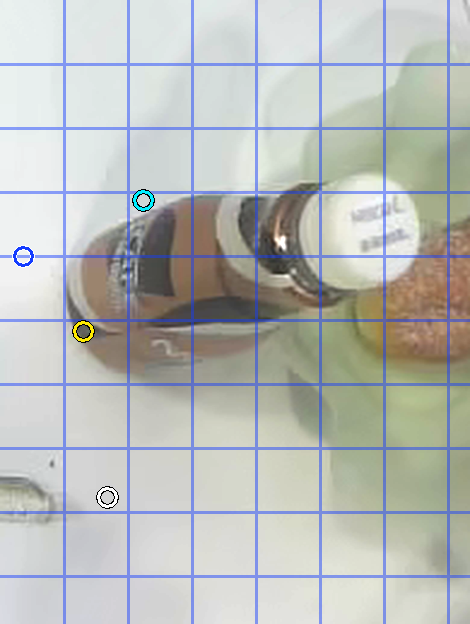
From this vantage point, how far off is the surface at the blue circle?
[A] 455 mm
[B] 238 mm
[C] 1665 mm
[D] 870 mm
[A] 455 mm
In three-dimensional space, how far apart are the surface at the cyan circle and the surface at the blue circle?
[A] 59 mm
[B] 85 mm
[A] 59 mm
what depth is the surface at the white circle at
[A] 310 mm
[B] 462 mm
[B] 462 mm
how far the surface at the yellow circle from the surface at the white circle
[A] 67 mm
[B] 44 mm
[A] 67 mm
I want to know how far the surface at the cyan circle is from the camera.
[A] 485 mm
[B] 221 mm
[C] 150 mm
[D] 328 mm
[A] 485 mm
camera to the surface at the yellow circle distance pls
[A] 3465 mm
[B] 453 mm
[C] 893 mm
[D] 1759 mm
[B] 453 mm
